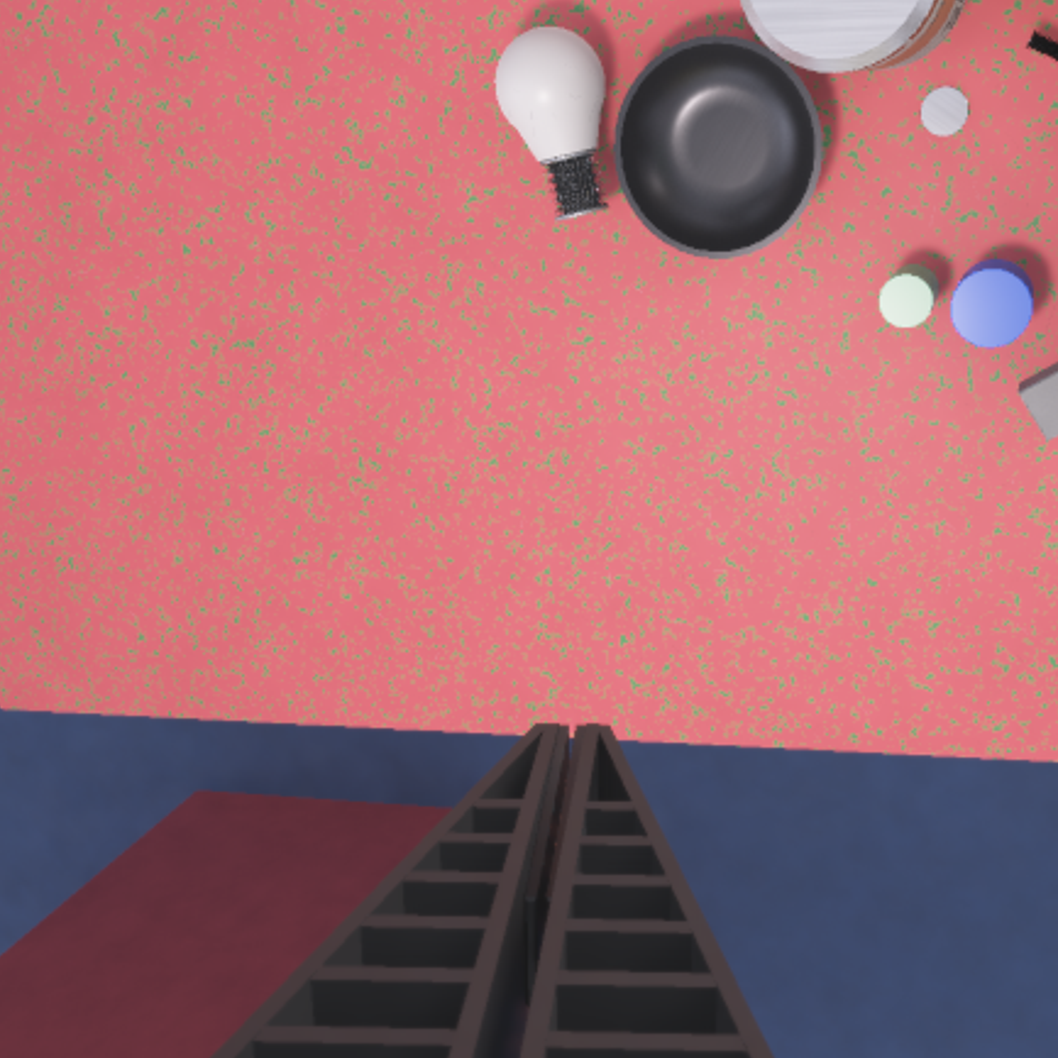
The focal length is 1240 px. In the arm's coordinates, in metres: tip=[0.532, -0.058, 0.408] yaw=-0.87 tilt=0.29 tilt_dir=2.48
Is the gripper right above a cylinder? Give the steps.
Cylinder: pixel (910, 296)
Going straight down, the gripper lands at: (896, 302)
Offset right in the picture ≈ 0.006 m
Offset up in the picture ≈ 0.003 m
Picture right, in the arm's axes = (cos(yaw), sin(yaw)) = (cos(-0.87), sin(-0.87)) = (0.645, -0.764)
Picture up, in the arm's axes = (-sin(yaw), cos(yaw)) = (0.764, 0.645)
Move = offset right · picture right + offset up · picture up = 0.006 · (0.645, -0.764) + 0.003 · (0.764, 0.645) = (0.006, -0.003) m
Goal = tip + move = (0.532, -0.058) + (0.006, -0.003) = (0.538, -0.061) m
Distance to move = √(0.006² + (-0.003)²) = 0.007 m
Lined up (within 0.02 m)? 0.007 < 0.02, so yes
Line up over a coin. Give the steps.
Coin: pixel (944, 111)
Going straight down, the gripper lands at: (896, 302)
Offset right in the picture ≈ 0.011 m
Offset up in the picture ≈ 0.075 m
Picture right, in the arm's axes = (cos(yaw), sin(yaw)) = (cos(-0.87), sin(-0.87)) = (0.645, -0.764)
Picture up, in the arm's axes = (-sin(yaw), cos(yaw)) = (0.764, 0.645)
Move = offset right · picture right + offset up · picture up = 0.011 · (0.645, -0.764) + 0.075 · (0.764, 0.645) = (0.064, 0.040) m
Goal = tip + move = (0.532, -0.058) + (0.064, 0.040) = (0.596, -0.018) m
Distance to move = √(0.064² + 0.040²) = 0.075 m
Lined up to begin with (within 0.02 m)? 0.075 ≥ 0.02, so no
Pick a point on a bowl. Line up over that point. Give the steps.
Bowl: pixel (717, 147)
Going straight down, the gripper lands at: (896, 302)
Offset right in the picture ≈ -0.084 m
Offset up in the picture ≈ 0.056 m
Picture right, in the arm's axes = (cos(yaw), sin(yaw)) = (cos(-0.87), sin(-0.87)) = (0.645, -0.764)
Picture up, in the arm's axes = (-sin(yaw), cos(yaw)) = (0.764, 0.645)
Move = offset right · picture right + offset up · picture up = -0.084 · (0.645, -0.764) + 0.056 · (0.764, 0.645) = (-0.011, 0.100) m
Goal = tip + move = (0.532, -0.058) + (-0.011, 0.100) = (0.521, 0.042) m
Distance to move = √((-0.011)² + 0.100²) = 0.101 m
Lined up to begin with (within 0.02 m)? 0.101 ≥ 0.02, so no
